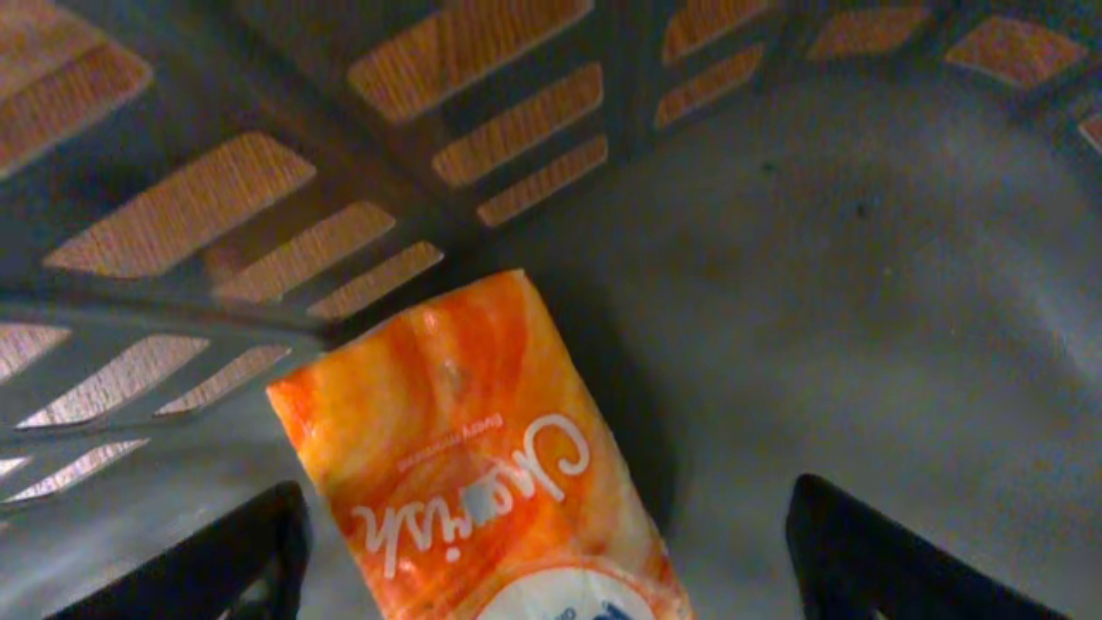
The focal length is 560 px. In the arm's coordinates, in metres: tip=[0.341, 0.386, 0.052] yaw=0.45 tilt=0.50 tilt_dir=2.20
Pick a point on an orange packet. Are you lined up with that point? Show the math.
Orange packet: at (467, 450)
Going straight down, the gripper lands at: (547, 509)
Gap right in the picture: about -0.012 m
Gap up in the picture: about 0.011 m
Picture right, in the arm's axes = (cos(yaw), sin(yaw)) = (cos(0.45), sin(0.45)) = (0.900, 0.435)
Picture up, in the arm's axes = (-sin(yaw), cos(yaw)) = (-0.435, 0.900)
Move = gap right * picture right + gap up * picture up = -0.012 * (0.900, 0.435) + 0.011 * (-0.435, 0.900) = (-0.016, 0.005) m
Target = tip + move = (0.341, 0.386) + (-0.016, 0.005) = (0.325, 0.391) m
Distance to move = sqrt((-0.016)^2 + 0.005^2) = 0.017 m
Lined up (within 0.02 m)? 0.017 < 0.02, so yes
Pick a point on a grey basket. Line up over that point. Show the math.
Grey basket: at (861, 259)
Going straight down, the gripper lands at: (547, 509)
Gap right in the picture: about 0.062 m
Gap up in the picture: about 0.046 m
Picture right, in the arm's axes = (cos(yaw), sin(yaw)) = (cos(0.45), sin(0.45)) = (0.900, 0.435)
Picture up, in the arm's axes = (-sin(yaw), cos(yaw)) = (-0.435, 0.900)
Move = gap right * picture right + gap up * picture up = 0.062 * (0.900, 0.435) + 0.046 * (-0.435, 0.900) = (0.036, 0.068) m
Target = tip + move = (0.341, 0.386) + (0.036, 0.068) = (0.377, 0.454) m
Distance to move = sqrt(0.036^2 + 0.068^2) = 0.077 m
Lined up already (within 0.02 m)? 0.077 >= 0.02, so no
